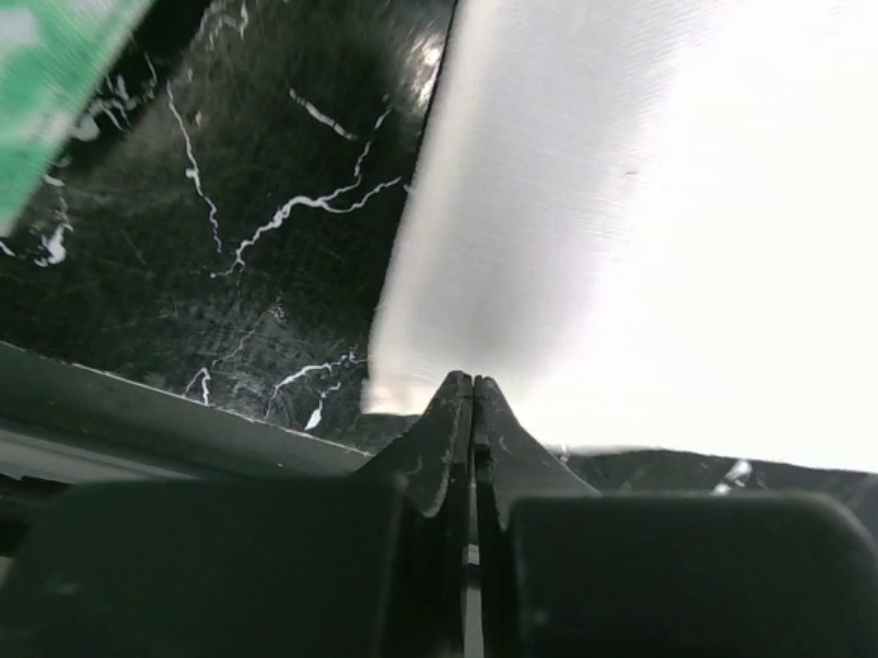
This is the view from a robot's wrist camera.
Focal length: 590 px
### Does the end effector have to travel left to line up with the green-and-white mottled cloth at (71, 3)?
Yes

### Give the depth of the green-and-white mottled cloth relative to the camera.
I'd say 8.1 cm.

